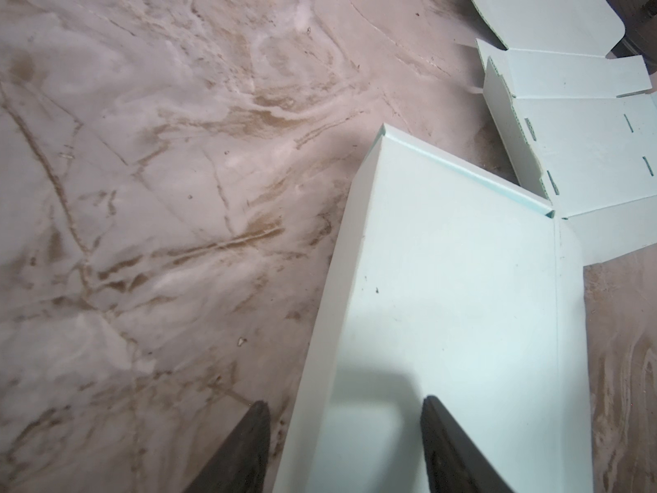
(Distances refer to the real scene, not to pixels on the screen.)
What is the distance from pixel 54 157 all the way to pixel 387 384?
6.45 inches

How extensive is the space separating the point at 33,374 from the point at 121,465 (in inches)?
1.77

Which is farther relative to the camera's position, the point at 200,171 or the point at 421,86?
the point at 421,86

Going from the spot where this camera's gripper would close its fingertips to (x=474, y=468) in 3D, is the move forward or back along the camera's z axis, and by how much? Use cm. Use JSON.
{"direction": "back", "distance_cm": 3.1}

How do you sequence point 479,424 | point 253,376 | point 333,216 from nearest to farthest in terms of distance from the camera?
1. point 479,424
2. point 253,376
3. point 333,216

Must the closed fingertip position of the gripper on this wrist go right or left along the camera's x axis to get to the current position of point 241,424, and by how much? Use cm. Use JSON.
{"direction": "left", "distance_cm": 3.0}

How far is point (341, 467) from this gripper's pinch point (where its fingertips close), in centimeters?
1.3

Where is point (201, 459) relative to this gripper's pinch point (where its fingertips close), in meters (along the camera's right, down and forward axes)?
(-0.055, 0.025, 0.019)

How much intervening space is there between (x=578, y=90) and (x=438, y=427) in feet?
1.050

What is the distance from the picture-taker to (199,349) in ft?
0.398

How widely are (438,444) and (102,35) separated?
0.723ft

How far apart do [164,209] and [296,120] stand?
8.4 cm

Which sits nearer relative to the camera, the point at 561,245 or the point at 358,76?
the point at 561,245

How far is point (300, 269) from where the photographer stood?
0.142 meters

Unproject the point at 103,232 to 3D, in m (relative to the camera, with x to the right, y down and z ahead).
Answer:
(-0.096, -0.005, 0.125)

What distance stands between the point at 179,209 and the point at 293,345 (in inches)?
3.18

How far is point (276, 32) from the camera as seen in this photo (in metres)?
0.180

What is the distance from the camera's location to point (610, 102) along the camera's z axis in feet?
0.843

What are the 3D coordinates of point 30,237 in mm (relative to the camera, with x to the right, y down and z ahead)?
(-118, -3, 118)

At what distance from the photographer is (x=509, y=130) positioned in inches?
7.21

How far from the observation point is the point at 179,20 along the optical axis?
164 millimetres

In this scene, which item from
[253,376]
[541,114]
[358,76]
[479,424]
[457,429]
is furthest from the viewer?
[541,114]

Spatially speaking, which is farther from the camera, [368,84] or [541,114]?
[541,114]

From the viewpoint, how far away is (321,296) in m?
0.141

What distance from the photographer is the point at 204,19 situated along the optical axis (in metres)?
0.169

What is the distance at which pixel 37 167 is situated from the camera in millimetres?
126

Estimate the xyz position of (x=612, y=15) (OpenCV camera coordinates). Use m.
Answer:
(0.299, -0.226, 0.285)
